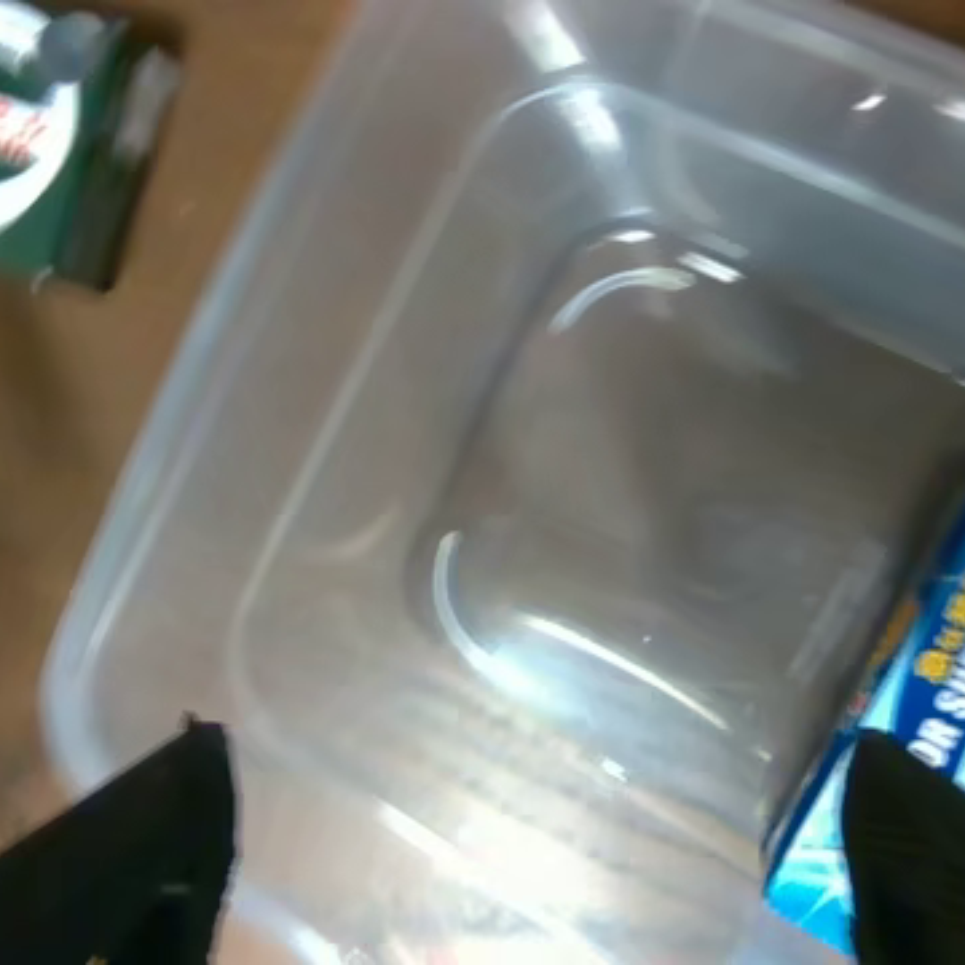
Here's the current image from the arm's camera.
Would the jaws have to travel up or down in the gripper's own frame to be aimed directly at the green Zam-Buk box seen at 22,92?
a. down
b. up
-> b
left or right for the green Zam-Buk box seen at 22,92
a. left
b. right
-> a
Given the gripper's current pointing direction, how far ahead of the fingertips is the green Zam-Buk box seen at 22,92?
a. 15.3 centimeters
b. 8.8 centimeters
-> a
